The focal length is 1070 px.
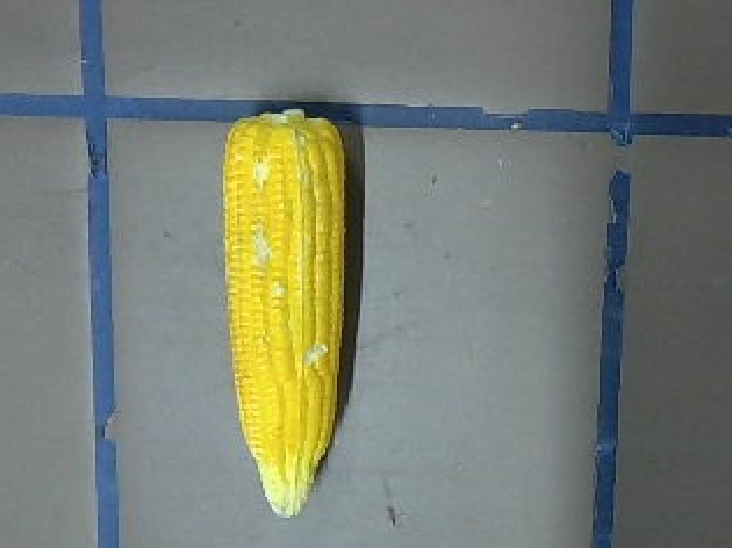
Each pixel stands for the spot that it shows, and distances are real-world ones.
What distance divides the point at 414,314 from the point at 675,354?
4.96 inches

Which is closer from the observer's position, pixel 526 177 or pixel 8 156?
pixel 526 177

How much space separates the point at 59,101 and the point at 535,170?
0.222m

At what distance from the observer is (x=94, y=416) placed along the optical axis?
55.2cm

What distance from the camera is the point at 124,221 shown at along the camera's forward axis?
1.733 feet

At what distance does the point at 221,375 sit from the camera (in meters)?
0.539

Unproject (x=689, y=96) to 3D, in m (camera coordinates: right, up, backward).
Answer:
(0.147, 0.081, -0.474)

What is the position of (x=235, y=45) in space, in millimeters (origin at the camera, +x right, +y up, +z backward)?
(-59, 105, -501)

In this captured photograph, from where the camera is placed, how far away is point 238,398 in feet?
1.679

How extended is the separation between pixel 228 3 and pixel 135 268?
0.437 ft

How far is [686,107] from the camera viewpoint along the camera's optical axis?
18.72 inches

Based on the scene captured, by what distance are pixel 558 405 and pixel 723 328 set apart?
8.7 centimetres

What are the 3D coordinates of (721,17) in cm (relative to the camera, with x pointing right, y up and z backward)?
(16.0, 11.6, -46.4)

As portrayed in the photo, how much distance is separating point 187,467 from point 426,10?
252 mm

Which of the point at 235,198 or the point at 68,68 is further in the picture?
the point at 68,68

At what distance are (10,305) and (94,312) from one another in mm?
40

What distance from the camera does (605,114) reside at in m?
0.482

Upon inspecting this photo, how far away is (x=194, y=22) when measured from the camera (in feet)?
1.644

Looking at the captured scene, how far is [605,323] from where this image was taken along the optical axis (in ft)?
1.654

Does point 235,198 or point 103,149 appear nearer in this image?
point 235,198

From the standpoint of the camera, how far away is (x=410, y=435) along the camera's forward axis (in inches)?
20.93
